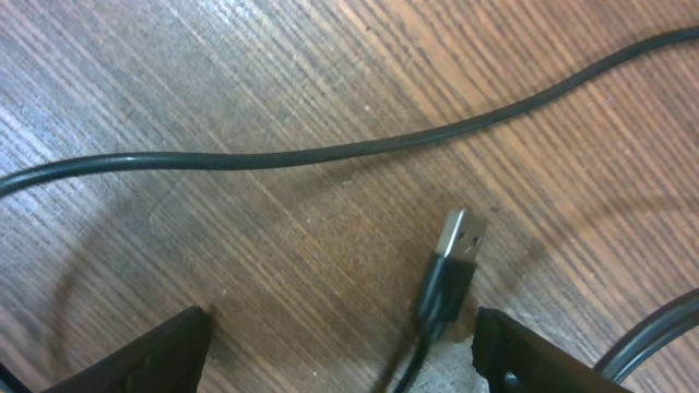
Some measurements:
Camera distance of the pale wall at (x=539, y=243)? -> This photo doesn't show any pale wall.
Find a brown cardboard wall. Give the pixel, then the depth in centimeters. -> I don't see any brown cardboard wall in this image.
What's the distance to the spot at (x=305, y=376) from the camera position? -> It's roughly 10.1 cm from the lens.
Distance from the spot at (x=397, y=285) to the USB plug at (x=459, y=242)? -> Around 2.1 cm.
